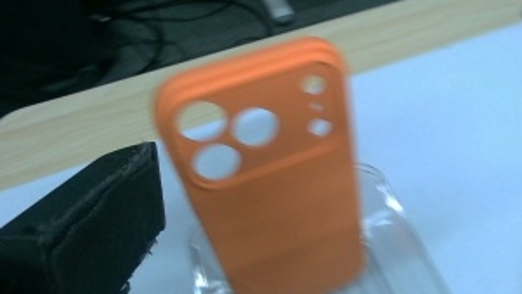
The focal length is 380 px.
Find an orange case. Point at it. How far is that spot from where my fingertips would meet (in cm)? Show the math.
Where the fingertips would meet: pixel (348, 152), depth ≈ 11.2 cm
Orange case: pixel (279, 210), depth ≈ 17.3 cm
Forward = object depth - fingertip depth = 17.3 - 11.2 = 6.1 cm
Right of the fingertips ≈ -2.5 cm
Down from the fingertips ≈ 3.0 cm
Straight-line distance = sqrt(forward^2 + right^2 + down^2) = sqrt(6.1^2 + (-2.5)^2 + 3.0^2) = 7.2 cm
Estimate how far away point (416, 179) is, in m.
0.273
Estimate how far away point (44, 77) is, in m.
1.107
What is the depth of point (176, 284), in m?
0.234
